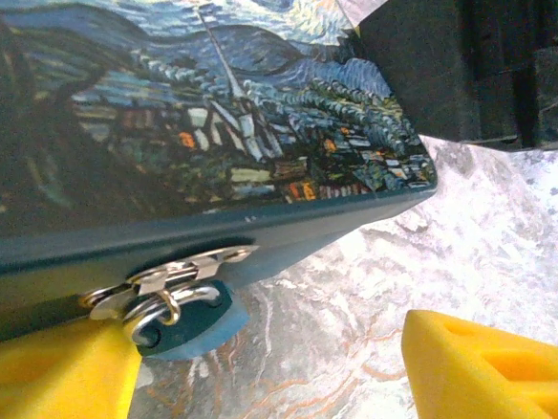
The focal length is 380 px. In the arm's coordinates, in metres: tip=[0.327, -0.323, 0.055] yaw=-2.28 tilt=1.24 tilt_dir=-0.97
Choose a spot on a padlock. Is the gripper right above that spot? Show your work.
Padlock: at (206, 317)
Where the gripper would land: (198, 365)
Gap right in the picture ≈ -0.017 m, after correcting for the viewing angle (in raw pixels, the point is right of the landing spot)
Gap up in the picture ≈ 0.000 m
Picture right, in the arm's axes = (cos(yaw), sin(yaw)) = (cos(-2.28), sin(-2.28)) = (-0.651, -0.759)
Picture up, in the arm's axes = (-sin(yaw), cos(yaw)) = (0.759, -0.651)
Move = gap right * picture right + gap up * picture up = -0.017 * (-0.651, -0.759) + 0.000 * (0.759, -0.651) = (0.011, 0.013) m
New position = tip + move = (0.327, -0.323) + (0.011, 0.013) = (0.338, -0.310) m
Length of the move = sqrt(0.011^2 + 0.013^2) = 0.017 m
Lined up (within 0.02 m)? 0.017 < 0.02, so yes
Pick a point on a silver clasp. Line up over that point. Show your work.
Silver clasp: at (171, 274)
Where the gripper would land: (198, 365)
Gap right in the picture ≈ -0.034 m
Gap up in the picture ≈ -0.002 m
Picture right, in the arm's axes = (cos(yaw), sin(yaw)) = (cos(-2.28), sin(-2.28)) = (-0.651, -0.759)
Picture up, in the arm's axes = (-sin(yaw), cos(yaw)) = (0.759, -0.651)
Move = gap right * picture right + gap up * picture up = -0.034 * (-0.651, -0.759) + (-0.002) * (0.759, -0.651) = (0.021, 0.027) m
New position = tip + move = (0.327, -0.323) + (0.021, 0.027) = (0.348, -0.296) m
Length of the move = sqrt(0.021^2 + 0.027^2) = 0.034 m
Already lined up (within 0.02 m)? 0.034 >= 0.02, so no
